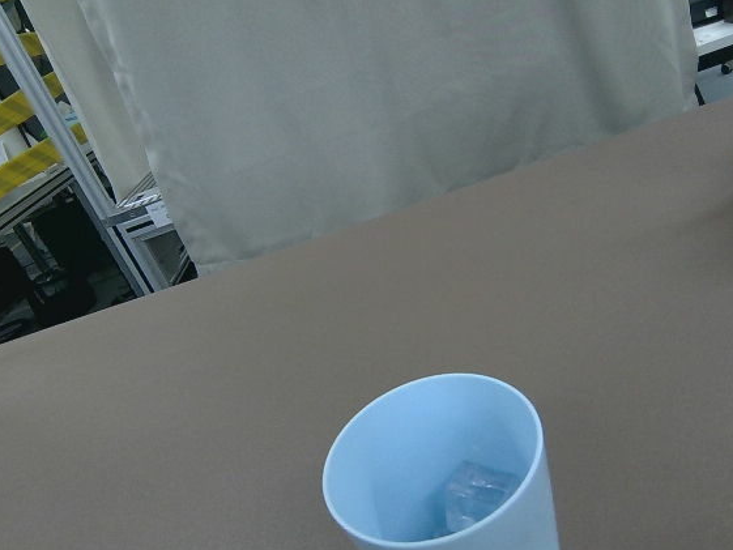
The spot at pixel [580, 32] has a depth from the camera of 107.2 cm.
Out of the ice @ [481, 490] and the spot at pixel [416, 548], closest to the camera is the spot at pixel [416, 548].
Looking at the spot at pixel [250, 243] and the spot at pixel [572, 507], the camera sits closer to the spot at pixel [572, 507].
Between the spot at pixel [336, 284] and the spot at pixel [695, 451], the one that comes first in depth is the spot at pixel [695, 451].
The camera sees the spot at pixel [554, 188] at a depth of 54.4 cm.
